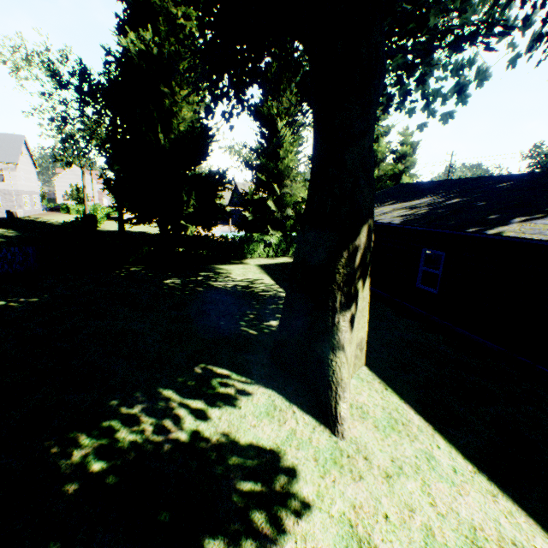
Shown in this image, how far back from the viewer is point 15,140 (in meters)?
39.1

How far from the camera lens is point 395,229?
40.5 feet

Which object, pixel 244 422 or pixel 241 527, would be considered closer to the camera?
pixel 241 527

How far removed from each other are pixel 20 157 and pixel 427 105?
171 feet

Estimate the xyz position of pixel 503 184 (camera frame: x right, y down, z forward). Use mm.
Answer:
(9398, -3671, 11242)

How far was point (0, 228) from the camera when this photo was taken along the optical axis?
88.1 feet

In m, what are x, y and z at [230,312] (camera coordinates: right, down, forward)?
(-1.67, 1.47, 10.57)

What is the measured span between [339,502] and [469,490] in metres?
2.06

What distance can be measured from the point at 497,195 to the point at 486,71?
479 centimetres

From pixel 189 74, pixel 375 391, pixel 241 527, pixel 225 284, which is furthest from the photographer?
pixel 225 284

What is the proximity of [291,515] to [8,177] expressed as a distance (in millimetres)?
51582

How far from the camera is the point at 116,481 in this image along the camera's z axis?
407 cm

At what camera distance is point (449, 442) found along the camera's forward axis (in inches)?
198

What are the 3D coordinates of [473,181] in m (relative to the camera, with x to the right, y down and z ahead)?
(9.68, -4.52, 13.33)

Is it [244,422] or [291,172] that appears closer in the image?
[244,422]

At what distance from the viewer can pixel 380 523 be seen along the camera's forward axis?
368 cm

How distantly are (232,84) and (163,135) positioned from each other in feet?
54.6

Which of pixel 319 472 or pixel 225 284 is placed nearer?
pixel 319 472

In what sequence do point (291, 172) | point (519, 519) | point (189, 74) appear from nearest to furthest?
point (519, 519)
point (189, 74)
point (291, 172)

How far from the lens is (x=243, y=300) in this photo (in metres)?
11.9

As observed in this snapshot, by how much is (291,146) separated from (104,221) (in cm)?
3804

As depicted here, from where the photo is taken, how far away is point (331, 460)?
4.57 m

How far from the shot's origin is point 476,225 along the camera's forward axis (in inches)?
314
